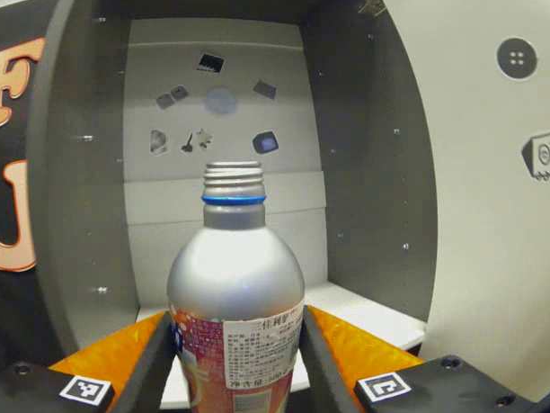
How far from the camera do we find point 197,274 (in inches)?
4.29

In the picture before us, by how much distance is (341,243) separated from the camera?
1.660 ft

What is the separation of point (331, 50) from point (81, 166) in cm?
45.8

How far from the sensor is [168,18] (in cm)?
44.2

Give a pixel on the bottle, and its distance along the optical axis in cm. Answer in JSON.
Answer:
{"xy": [236, 323], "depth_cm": 10.3}

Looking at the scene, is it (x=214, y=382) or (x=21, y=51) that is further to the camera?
(x=21, y=51)

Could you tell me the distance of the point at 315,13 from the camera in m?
0.449

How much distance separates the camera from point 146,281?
17.50 inches

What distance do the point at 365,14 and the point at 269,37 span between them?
0.262 metres

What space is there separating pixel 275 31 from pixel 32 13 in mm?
840

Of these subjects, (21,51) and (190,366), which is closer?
(190,366)

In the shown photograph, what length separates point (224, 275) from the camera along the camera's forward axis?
10.7 cm

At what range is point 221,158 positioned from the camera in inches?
19.40

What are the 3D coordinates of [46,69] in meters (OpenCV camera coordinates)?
(-0.160, -0.109, 0.133)

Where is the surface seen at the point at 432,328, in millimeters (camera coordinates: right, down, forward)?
(194, 168, 279)

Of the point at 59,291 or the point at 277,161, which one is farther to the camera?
the point at 277,161

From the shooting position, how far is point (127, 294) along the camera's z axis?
14.05 inches

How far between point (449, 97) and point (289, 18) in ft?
1.434

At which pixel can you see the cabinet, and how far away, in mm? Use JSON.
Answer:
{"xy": [82, 123], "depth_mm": 216}
